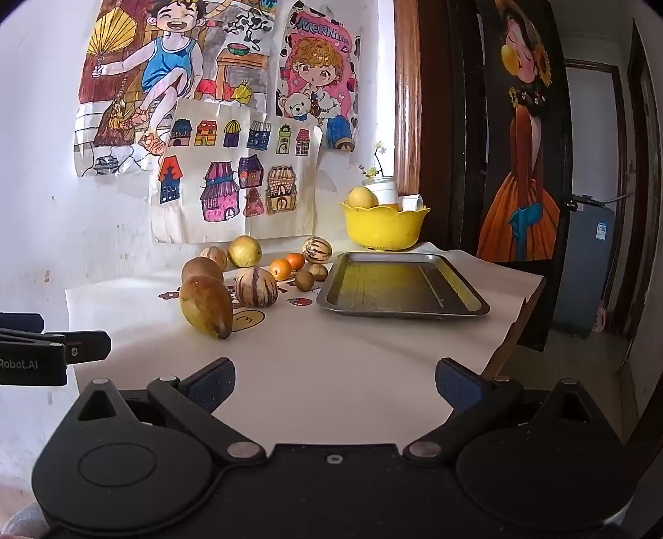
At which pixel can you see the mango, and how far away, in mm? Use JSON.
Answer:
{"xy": [206, 306], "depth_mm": 266}

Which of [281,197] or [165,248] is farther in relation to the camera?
[281,197]

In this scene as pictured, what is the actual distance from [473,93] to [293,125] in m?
0.649

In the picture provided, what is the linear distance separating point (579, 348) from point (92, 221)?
2.177m

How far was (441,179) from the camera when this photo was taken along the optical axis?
83.6 cm

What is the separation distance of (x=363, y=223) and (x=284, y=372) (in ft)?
1.541

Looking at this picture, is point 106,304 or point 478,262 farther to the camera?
point 478,262

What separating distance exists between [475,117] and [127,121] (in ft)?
3.165

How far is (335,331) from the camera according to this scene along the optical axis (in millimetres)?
309

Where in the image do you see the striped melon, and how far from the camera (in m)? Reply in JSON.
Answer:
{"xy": [256, 287], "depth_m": 0.342}

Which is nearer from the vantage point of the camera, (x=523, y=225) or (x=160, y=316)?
(x=160, y=316)

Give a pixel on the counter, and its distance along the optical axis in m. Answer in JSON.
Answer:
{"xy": [373, 353], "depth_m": 0.268}

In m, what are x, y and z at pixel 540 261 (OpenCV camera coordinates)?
(0.920, -0.112, 1.165)

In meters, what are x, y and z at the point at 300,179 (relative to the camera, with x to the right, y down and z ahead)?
(-0.074, -0.233, 0.647)

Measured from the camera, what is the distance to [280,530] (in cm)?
3.7

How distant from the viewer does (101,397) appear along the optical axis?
2.57 inches

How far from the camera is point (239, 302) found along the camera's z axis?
1.172 ft

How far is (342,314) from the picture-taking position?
0.341 meters

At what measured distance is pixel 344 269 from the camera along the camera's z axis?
1.702ft

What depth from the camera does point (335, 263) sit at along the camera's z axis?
514mm
